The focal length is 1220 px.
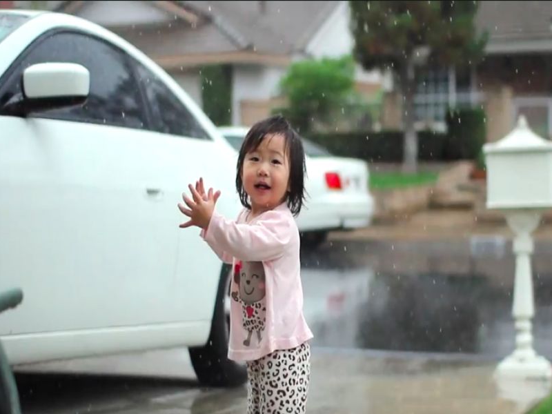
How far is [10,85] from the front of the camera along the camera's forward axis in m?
4.73

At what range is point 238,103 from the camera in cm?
2856

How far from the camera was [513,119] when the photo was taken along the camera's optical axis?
1123 inches

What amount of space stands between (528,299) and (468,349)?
41.9 inches

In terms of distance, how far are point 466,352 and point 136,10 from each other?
22.4 meters

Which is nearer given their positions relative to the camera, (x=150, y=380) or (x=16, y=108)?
(x=16, y=108)

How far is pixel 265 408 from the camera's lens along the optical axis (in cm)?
369

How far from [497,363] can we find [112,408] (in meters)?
2.47

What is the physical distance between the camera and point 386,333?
27.4 feet

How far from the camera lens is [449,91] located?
2963cm

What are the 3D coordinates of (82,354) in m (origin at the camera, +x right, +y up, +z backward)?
(-0.79, -0.61, -5.03)

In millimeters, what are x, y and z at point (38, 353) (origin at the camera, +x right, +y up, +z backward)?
(-920, -568, -4738)

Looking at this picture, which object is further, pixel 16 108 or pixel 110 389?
pixel 110 389

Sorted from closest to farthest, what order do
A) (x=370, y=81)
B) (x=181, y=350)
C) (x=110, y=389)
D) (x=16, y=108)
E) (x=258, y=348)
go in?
(x=258, y=348) < (x=16, y=108) < (x=110, y=389) < (x=181, y=350) < (x=370, y=81)

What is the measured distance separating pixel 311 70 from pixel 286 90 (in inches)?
27.9

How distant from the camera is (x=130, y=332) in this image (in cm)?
526

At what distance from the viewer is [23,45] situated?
489 centimetres

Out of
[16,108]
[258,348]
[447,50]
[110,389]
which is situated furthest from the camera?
[447,50]

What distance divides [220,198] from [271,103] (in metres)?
22.3

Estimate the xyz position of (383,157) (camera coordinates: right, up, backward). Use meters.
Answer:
(2.38, 1.09, -26.97)

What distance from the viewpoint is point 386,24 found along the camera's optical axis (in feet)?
80.8

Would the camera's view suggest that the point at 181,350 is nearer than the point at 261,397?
No

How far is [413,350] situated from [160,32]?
22.5 meters
